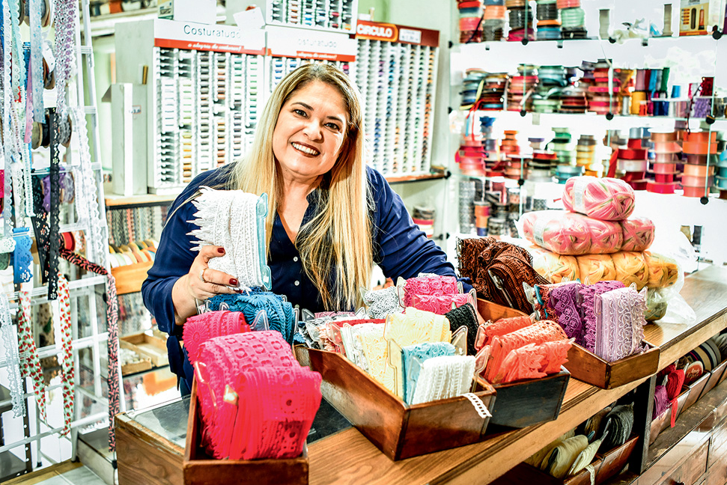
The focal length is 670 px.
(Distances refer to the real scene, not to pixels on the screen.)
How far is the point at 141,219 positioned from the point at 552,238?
7.48 feet

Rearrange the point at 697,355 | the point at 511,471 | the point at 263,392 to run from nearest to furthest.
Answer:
the point at 263,392 < the point at 511,471 < the point at 697,355

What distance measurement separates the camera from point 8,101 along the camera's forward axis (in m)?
2.34

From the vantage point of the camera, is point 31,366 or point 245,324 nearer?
point 245,324

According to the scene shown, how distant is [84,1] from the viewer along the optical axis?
269 cm

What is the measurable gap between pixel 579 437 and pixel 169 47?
251 centimetres

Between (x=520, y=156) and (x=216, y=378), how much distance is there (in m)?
3.46

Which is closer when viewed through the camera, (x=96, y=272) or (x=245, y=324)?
(x=245, y=324)

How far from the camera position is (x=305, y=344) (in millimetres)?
1513

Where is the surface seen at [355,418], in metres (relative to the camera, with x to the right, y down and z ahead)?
(-0.02, 0.35, 1.32)

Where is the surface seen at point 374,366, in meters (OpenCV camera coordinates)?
(0.02, 0.24, 1.31)

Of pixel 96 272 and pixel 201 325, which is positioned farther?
pixel 96 272

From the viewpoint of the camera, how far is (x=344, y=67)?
3932mm

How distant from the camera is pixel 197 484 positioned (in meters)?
1.01

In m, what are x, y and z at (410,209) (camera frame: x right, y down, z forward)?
(0.34, -0.24, 4.81)

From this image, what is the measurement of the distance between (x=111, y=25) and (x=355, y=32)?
96.9 inches

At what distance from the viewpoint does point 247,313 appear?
137cm

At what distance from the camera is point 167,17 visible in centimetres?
326

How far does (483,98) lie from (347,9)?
105 centimetres

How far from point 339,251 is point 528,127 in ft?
8.36

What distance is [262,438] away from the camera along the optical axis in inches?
39.7

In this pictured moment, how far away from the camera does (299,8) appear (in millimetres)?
3675

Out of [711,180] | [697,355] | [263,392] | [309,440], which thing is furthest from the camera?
[711,180]
